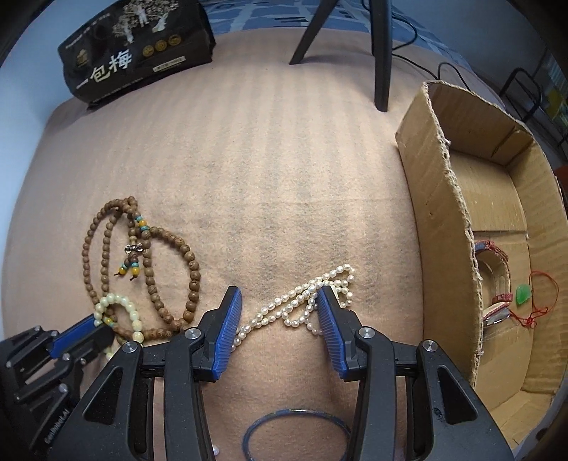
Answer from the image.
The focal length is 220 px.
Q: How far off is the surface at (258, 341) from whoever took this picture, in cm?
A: 11.2 centimetres
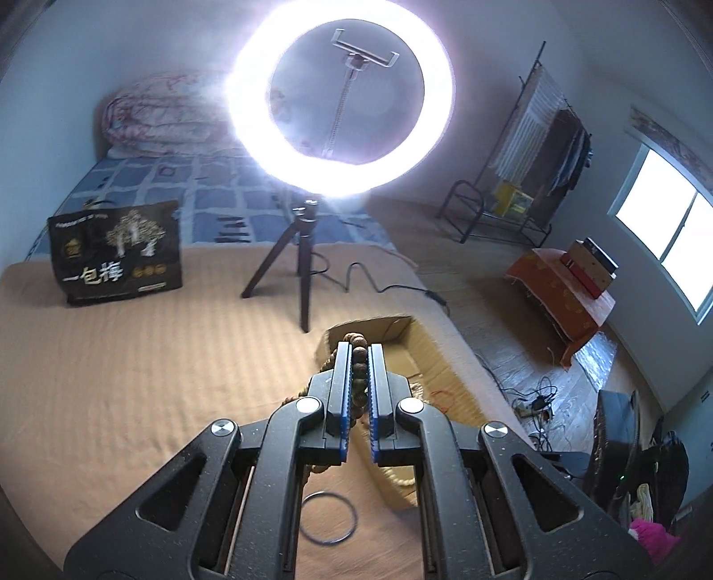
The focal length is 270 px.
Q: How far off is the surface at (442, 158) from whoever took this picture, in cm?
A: 190.4 centimetres
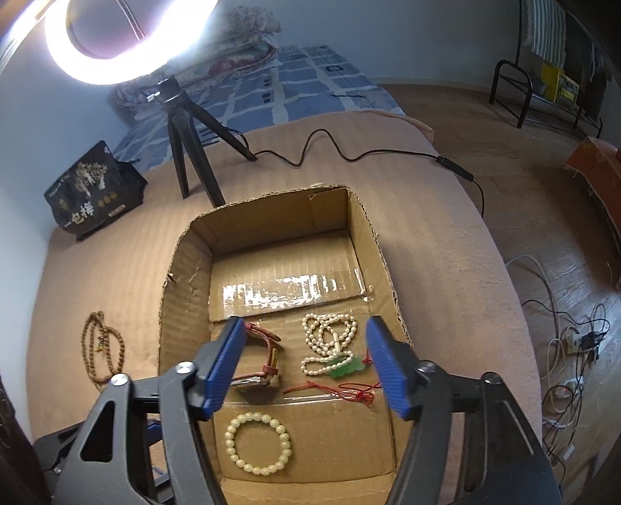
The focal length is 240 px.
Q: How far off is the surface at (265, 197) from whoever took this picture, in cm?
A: 20.6 centimetres
